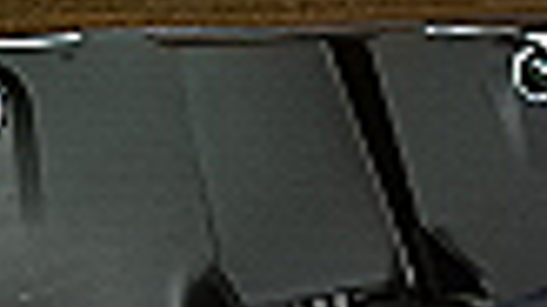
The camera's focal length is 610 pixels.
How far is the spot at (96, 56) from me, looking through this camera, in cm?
46.6 centimetres
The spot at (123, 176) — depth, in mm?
450 millimetres
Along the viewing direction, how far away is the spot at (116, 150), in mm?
454 millimetres
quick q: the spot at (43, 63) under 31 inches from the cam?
yes
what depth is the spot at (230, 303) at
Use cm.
44.4 centimetres
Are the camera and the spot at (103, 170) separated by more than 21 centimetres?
yes
